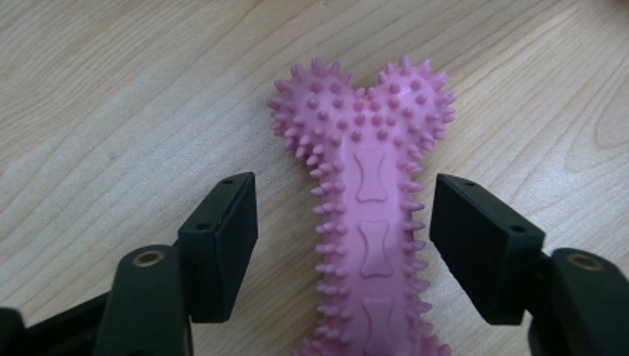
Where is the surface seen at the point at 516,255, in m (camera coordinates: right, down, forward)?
(0.041, 0.016, 0.065)

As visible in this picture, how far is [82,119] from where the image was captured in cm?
12.3

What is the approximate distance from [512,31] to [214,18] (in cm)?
12.0

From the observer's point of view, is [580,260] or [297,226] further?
[297,226]

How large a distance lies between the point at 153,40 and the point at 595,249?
185mm

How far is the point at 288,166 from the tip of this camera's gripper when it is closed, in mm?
24

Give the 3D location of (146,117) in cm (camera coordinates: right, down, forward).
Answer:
(-6.5, -2.3, 12.4)

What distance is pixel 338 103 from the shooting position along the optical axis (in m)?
0.081

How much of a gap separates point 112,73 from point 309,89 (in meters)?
0.091

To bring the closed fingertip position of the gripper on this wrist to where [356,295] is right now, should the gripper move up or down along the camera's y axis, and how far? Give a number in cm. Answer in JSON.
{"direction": "down", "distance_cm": 2.0}

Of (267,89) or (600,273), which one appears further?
(267,89)

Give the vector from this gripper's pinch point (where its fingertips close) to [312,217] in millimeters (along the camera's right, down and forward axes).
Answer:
(-10, 7, 5)

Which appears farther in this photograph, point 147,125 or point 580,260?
point 147,125

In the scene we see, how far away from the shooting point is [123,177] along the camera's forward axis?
0.121m

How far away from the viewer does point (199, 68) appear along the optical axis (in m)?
0.126

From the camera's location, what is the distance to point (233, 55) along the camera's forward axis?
127 millimetres

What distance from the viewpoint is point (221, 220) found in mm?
71

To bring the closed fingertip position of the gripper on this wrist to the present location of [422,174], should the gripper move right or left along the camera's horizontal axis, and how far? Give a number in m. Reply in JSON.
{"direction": "right", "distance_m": 0.028}

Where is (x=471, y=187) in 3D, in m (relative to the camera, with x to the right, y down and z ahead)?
(0.041, 0.002, 0.084)

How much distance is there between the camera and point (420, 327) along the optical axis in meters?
0.075

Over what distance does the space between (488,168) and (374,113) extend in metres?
0.065

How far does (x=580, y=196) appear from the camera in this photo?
11.9cm

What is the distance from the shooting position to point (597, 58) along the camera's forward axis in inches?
4.97

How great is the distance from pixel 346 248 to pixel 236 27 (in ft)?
0.331

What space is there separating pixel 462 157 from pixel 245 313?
9.8 centimetres
